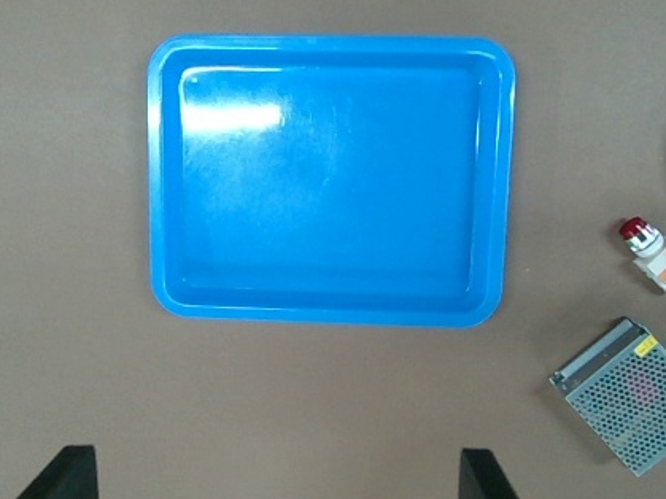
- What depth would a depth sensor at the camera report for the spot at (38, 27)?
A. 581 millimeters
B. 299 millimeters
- A. 581 millimeters
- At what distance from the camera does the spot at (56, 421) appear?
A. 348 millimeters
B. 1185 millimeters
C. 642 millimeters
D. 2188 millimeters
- C. 642 millimeters
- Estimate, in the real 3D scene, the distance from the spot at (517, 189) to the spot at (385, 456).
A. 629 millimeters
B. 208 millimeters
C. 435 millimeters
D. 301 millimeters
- D. 301 millimeters
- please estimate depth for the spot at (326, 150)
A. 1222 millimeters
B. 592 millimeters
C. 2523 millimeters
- B. 592 millimeters
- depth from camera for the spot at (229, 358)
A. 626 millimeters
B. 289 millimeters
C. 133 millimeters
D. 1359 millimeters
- A. 626 millimeters
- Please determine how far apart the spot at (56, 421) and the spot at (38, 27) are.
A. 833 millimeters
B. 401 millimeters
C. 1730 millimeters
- B. 401 millimeters
